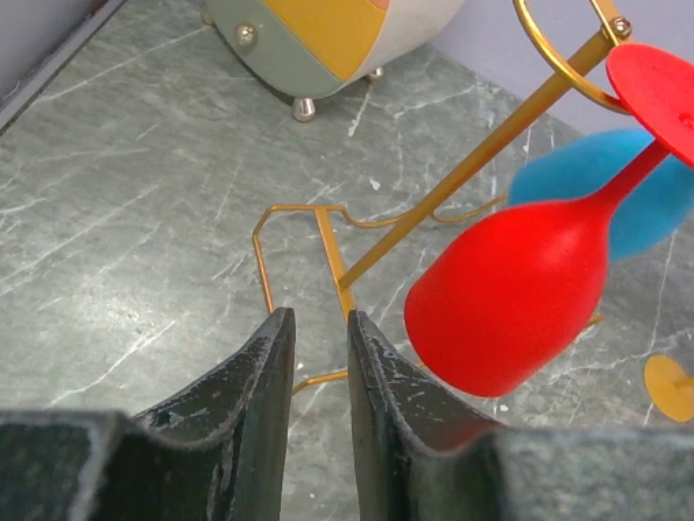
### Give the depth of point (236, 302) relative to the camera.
45.4 cm

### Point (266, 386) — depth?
9.7 cm

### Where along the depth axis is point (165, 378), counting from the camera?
40.4 cm

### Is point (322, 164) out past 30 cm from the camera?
Yes

